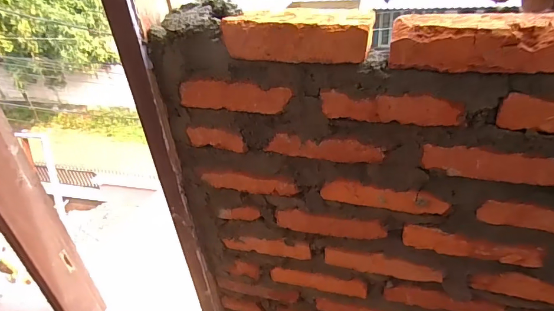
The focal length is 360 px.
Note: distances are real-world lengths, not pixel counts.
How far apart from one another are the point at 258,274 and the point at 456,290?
1.221ft

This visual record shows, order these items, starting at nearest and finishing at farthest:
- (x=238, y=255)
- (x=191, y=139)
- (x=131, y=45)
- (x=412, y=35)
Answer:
(x=412, y=35)
(x=131, y=45)
(x=191, y=139)
(x=238, y=255)

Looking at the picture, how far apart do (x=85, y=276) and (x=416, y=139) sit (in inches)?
45.74

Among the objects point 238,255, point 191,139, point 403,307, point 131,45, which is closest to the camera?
point 131,45

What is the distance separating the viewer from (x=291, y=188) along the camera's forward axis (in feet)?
1.949

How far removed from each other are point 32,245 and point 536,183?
1.165 m

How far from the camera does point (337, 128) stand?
509 millimetres

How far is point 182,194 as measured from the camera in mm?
671

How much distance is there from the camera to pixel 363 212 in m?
0.580

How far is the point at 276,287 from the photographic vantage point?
2.515 ft

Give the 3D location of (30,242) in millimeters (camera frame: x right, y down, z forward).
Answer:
(-667, 238, 999)

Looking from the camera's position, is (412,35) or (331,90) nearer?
(412,35)

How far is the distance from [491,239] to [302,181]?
29.4 cm

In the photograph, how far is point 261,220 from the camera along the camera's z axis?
669mm

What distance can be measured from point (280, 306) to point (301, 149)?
1.427ft

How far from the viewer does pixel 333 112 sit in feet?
1.622

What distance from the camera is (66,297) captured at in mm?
1143

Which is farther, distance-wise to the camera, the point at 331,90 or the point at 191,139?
the point at 191,139

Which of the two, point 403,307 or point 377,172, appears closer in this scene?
point 377,172

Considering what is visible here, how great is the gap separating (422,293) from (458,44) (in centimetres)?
44.3

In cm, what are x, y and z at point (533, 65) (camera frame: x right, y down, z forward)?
(28.3, -9.9, 39.2)

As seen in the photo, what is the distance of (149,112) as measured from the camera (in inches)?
22.84

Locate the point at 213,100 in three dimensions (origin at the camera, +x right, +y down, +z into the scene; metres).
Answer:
(-0.095, -0.082, 0.547)
